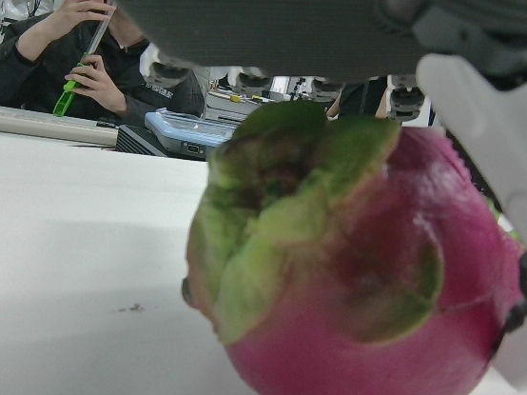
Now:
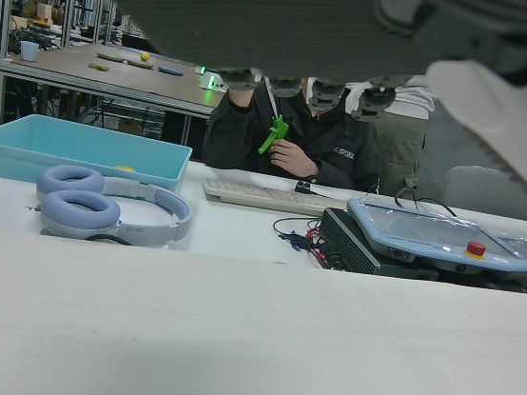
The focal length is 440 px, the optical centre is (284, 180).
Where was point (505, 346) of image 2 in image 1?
hidden
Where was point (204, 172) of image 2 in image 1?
out of view
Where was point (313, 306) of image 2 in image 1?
[45, 167]
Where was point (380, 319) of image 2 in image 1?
[143, 180]
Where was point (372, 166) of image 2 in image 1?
[189, 103]
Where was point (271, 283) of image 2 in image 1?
out of view
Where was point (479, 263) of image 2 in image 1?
hidden
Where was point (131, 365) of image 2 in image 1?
out of view
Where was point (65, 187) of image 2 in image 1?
out of view
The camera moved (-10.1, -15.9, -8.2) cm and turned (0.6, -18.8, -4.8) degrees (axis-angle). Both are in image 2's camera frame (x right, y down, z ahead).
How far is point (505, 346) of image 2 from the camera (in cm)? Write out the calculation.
In image 1: hidden, so can't triangulate
Depth by eye ≈ 51.2 cm
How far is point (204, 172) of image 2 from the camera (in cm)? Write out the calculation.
In image 1: out of view, so can't triangulate
Depth by eye ≈ 113.1 cm
